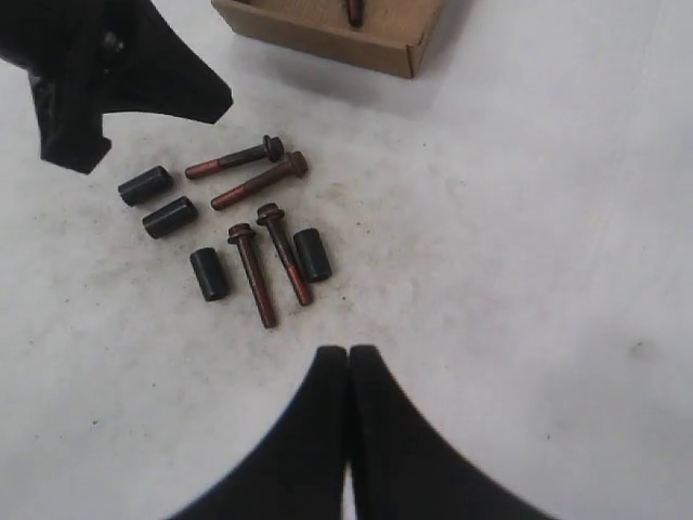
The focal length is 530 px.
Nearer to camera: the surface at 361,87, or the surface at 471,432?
The surface at 471,432.

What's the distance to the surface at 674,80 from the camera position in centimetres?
34.5 cm.

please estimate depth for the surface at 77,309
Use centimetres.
38.4 cm.

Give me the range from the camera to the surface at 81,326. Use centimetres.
38.0 cm.

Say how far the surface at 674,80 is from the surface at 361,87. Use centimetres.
20.5 cm.

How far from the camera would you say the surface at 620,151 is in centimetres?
34.1 cm.

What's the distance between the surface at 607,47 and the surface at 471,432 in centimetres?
26.7 cm.

